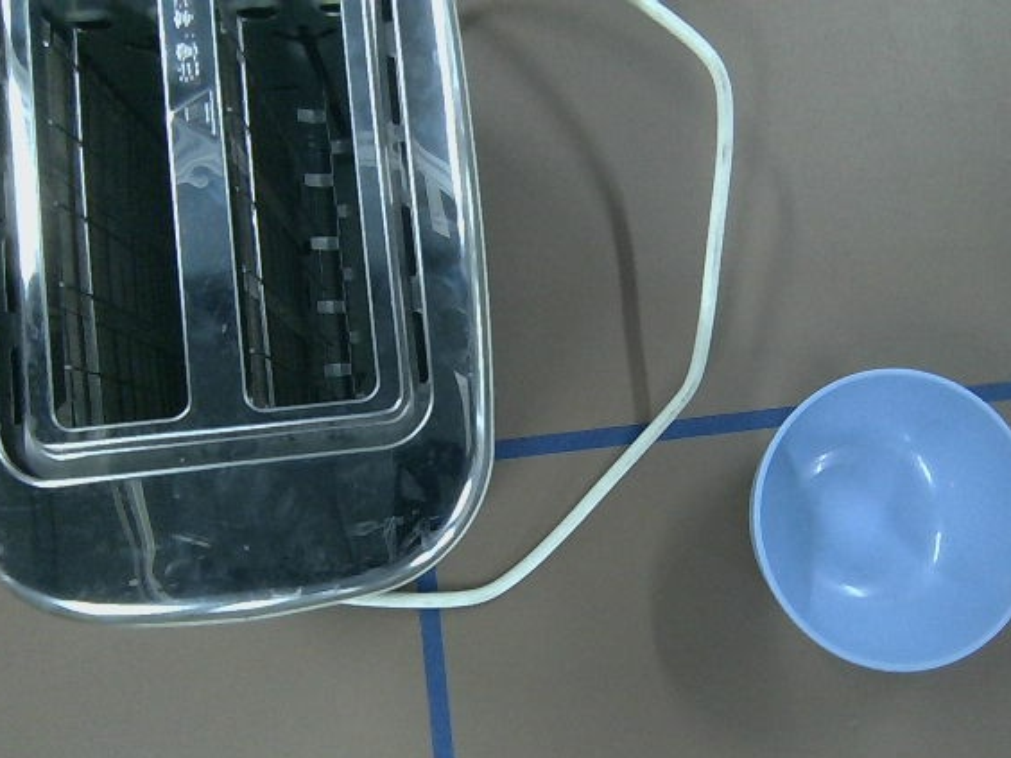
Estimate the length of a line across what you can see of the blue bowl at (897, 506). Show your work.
Physical span ≈ 13.4 cm
Edge pixels: (795, 621), (999, 417)
Span in pixels = √((999 - 795)² + (621 - 417)²) = 288 px
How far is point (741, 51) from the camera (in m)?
0.444
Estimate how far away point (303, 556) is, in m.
0.236
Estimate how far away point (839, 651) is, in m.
0.371
